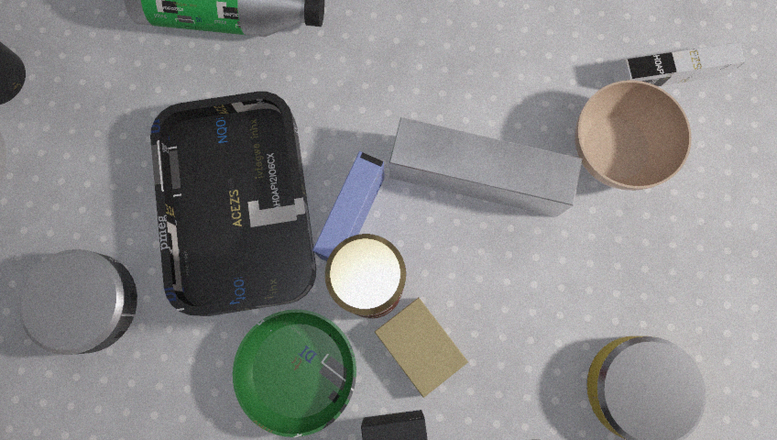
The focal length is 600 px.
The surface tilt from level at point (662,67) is 0 degrees.
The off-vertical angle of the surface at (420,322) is 90 degrees.
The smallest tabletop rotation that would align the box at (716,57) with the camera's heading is 82 degrees.
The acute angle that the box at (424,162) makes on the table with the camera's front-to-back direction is 75 degrees.
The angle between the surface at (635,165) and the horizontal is 0 degrees.
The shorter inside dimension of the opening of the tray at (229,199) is 107 mm.
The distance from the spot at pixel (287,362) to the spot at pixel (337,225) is 127 mm.
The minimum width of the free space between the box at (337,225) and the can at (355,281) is 3 mm.
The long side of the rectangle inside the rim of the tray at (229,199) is 169 mm.
